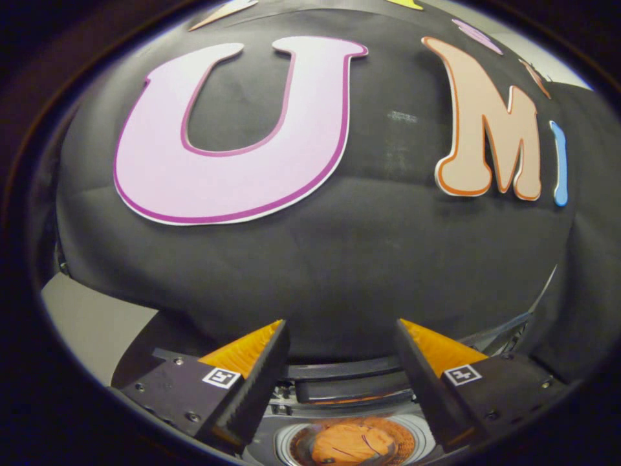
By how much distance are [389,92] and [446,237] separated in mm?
280

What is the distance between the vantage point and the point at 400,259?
296mm

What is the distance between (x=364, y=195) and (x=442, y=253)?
17.6 cm

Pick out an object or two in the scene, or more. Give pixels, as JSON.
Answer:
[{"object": "washing machine drum", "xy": [281, 446]}, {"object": "booth wall", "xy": [368, 259]}]

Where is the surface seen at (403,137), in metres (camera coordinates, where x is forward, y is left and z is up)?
(0.251, -0.124, 0.158)

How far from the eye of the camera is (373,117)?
243mm

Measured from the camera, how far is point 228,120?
230 mm

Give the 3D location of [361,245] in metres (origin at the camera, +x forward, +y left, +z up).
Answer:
(0.288, -0.071, -0.020)

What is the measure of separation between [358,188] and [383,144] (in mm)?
80

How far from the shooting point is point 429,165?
10.24 inches

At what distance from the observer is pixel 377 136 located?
251mm

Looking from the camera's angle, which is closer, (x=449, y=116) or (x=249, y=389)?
(x=249, y=389)

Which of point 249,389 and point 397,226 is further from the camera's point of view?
point 397,226

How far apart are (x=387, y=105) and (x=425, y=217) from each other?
0.201m

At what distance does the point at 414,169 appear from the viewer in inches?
10.36

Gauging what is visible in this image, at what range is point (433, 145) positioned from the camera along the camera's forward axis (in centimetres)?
25.1

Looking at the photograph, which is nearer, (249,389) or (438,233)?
(249,389)

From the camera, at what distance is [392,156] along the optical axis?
25.9cm
